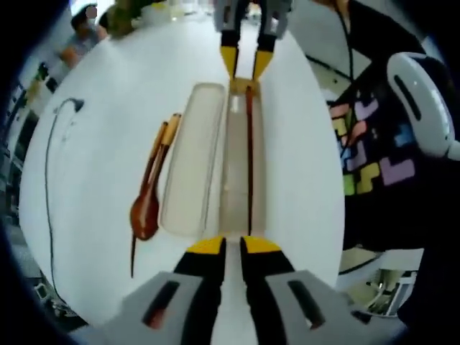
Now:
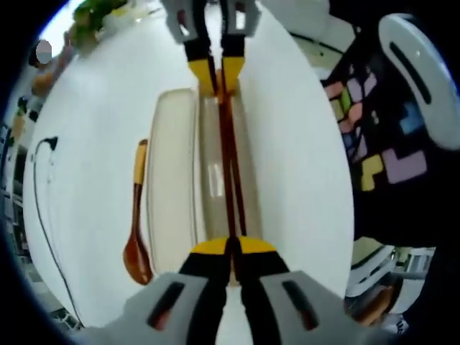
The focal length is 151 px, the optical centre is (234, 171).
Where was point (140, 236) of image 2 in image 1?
[156, 191]
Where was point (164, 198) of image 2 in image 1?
[187, 161]
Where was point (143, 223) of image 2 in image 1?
[162, 179]
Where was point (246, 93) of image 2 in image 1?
[264, 98]
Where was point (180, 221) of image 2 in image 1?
[197, 181]
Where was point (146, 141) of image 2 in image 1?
[179, 115]
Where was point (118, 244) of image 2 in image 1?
[128, 197]
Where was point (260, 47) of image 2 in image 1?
[279, 64]
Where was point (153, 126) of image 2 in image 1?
[186, 109]
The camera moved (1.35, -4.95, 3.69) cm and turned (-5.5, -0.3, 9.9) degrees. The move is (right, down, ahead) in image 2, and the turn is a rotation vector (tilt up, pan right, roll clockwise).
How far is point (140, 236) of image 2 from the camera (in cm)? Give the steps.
Match in image 1: (156, 191)
Lens distortion: too large to triangulate
Depth ≈ 13.7 cm
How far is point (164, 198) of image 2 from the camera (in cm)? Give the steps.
Match in image 1: (187, 161)
Lens distortion: too large to triangulate
Depth ≈ 15.1 cm
